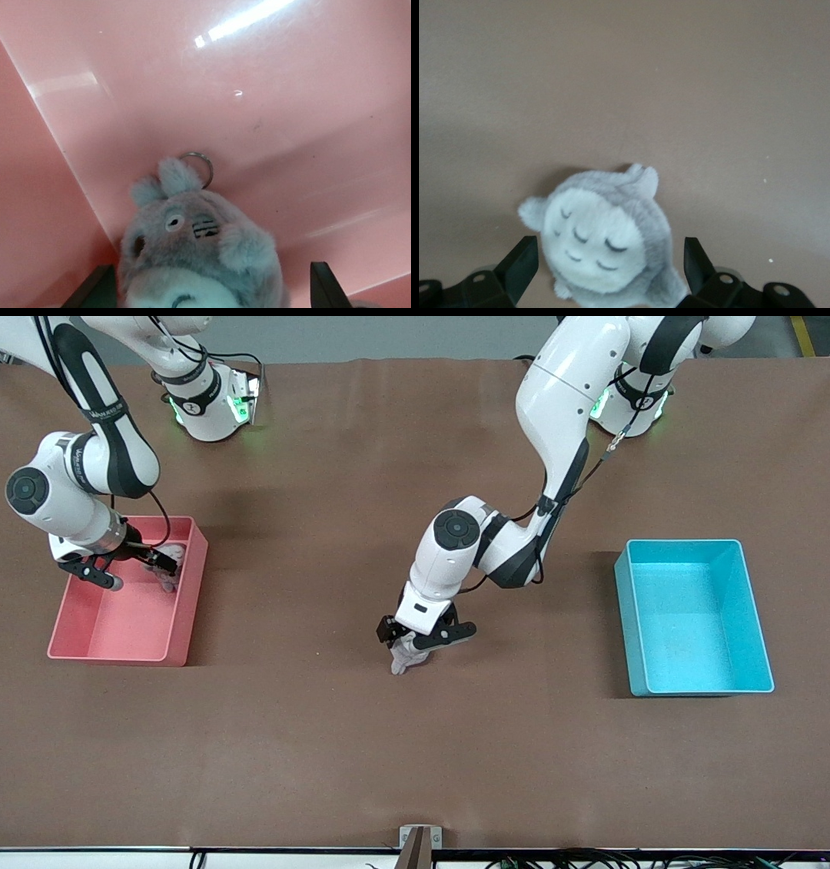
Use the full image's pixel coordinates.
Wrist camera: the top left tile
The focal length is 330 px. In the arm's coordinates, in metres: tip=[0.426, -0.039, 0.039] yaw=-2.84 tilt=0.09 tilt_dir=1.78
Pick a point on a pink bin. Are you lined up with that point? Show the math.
Pink bin: pixel (302, 96)
Where the gripper would land: (212, 269)
Gap right in the image ≈ 0.051 m
Gap up in the image ≈ 0.082 m
Image right, in the arm's axes = (cos(yaw), sin(yaw)) = (cos(-2.84), sin(-2.84)) = (-0.955, -0.297)
Image up, in the arm's axes = (-sin(yaw), cos(yaw)) = (0.297, -0.955)
Move = gap right × image right + gap up × image up = 0.051 × (-0.955, -0.297) + 0.082 × (0.297, -0.955) = (-0.024, -0.093) m
Goal = tip + move = (0.426, -0.039) + (-0.024, -0.093) = (0.402, -0.132) m
Distance to move = √((-0.024)² + (-0.093)²) = 0.096 m
Lined up (within 0.02 m)? 0.096 ≥ 0.02, so no
